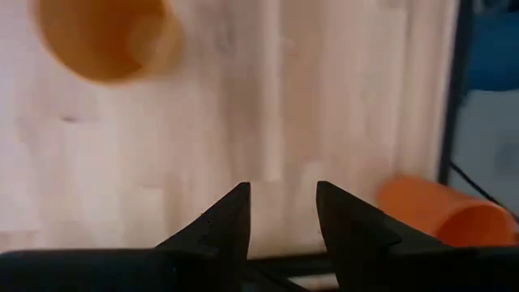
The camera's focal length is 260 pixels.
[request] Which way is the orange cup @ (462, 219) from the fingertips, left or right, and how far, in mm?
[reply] right 185 millimeters
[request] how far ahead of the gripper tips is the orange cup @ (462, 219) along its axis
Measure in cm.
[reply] approximately 11.8 centimeters
